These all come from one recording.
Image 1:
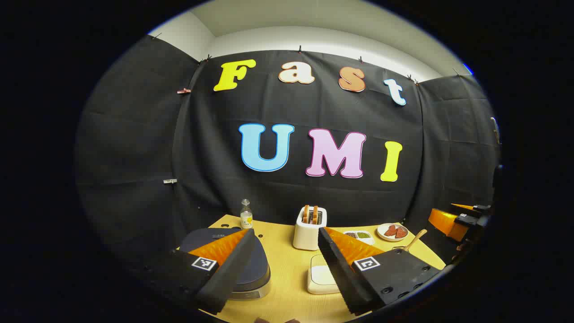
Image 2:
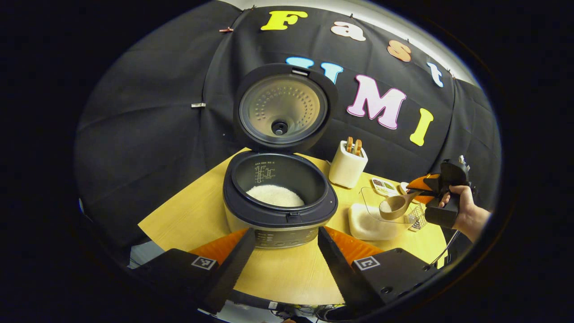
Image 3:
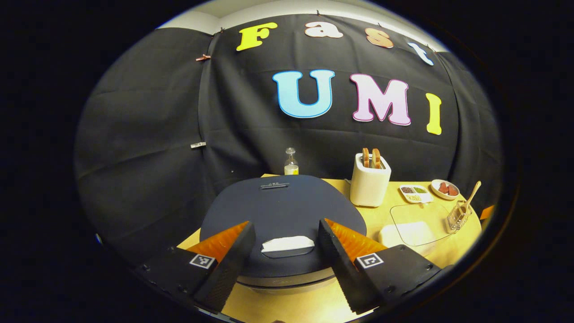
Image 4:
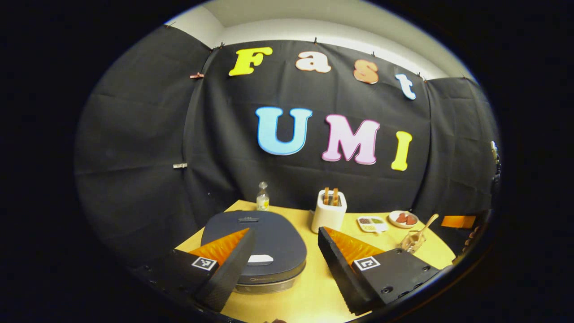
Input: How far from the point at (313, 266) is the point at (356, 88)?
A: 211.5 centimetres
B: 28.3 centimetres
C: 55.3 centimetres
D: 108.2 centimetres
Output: D
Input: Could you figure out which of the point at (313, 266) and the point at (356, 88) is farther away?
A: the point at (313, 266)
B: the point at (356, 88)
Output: B
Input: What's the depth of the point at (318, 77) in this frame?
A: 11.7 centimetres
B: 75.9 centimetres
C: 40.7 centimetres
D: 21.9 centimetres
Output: B
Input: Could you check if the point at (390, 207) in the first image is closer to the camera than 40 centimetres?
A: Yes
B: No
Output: B
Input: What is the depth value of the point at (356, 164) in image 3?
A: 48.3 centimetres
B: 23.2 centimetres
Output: A
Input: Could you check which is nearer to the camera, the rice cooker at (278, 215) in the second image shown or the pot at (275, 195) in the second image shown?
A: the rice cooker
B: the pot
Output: A
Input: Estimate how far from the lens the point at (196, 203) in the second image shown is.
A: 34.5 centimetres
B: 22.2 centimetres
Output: A
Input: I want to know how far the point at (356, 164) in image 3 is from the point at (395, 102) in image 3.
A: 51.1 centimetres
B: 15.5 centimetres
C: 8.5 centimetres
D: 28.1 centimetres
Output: A
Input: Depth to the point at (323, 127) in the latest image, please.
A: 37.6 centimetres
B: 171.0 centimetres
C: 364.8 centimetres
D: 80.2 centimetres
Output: D
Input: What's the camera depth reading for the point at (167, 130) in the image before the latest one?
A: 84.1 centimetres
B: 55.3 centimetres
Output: B
